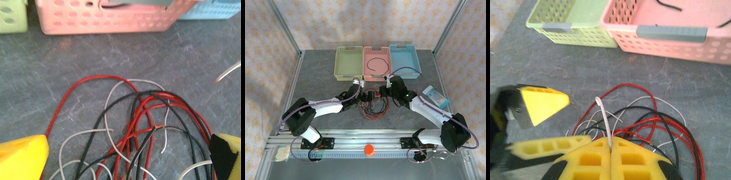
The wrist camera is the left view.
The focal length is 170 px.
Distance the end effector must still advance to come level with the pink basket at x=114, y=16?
143 millimeters
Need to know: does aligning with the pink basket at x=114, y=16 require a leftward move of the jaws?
yes
